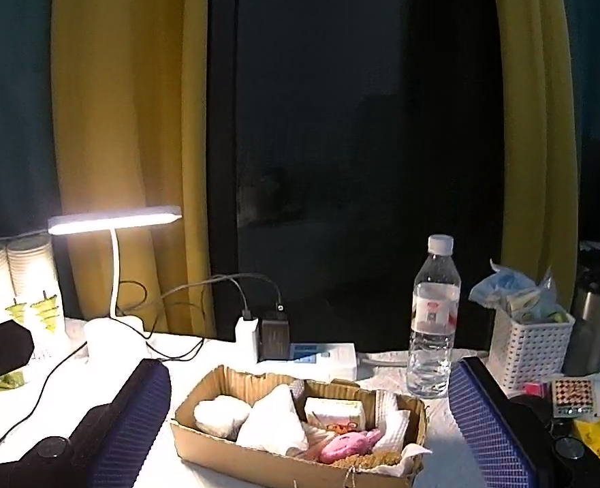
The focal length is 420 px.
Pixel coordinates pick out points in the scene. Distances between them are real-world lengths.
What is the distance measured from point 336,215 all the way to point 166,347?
0.540m

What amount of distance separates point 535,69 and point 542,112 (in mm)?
111

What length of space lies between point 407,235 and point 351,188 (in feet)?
0.656

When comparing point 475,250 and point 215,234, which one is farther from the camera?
point 475,250

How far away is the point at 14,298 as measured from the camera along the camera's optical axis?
0.491 meters

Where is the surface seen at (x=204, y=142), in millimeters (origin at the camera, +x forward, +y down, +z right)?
(736, -184, -174)

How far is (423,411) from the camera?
16.72 inches

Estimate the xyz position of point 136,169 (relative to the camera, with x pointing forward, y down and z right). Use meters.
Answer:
(0.698, -0.132, -0.290)

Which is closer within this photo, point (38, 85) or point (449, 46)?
point (38, 85)

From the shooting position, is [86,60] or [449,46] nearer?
[86,60]

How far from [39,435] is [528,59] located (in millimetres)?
1241

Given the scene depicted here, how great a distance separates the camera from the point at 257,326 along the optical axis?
1.975ft

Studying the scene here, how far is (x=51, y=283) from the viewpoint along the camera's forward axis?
537mm

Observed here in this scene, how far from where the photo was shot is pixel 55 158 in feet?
2.209

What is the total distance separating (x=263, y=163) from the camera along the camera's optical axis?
38.00 inches

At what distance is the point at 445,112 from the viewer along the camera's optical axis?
39.71 inches

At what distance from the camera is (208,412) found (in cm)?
44.9

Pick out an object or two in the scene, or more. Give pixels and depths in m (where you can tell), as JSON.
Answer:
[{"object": "lit desk lamp", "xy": [114, 223], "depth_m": 0.442}, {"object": "water bottle", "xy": [430, 326]}, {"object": "charger block", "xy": [274, 336], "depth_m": 0.590}, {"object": "white woven basket", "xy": [530, 353], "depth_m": 0.503}]
